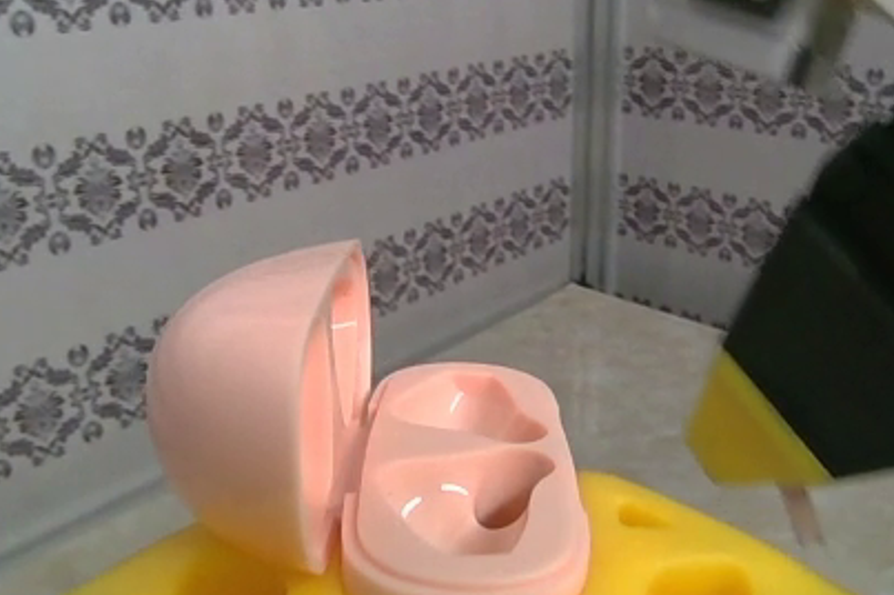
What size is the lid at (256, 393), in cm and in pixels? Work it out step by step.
Actual span ≈ 2.6 cm
Edge pixels: (238, 544), (274, 258)
Span in the image = √((274 − 238)² + (544 − 258)²) = 288 px
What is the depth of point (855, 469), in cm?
17.3
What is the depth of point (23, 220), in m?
0.520
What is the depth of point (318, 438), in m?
0.070
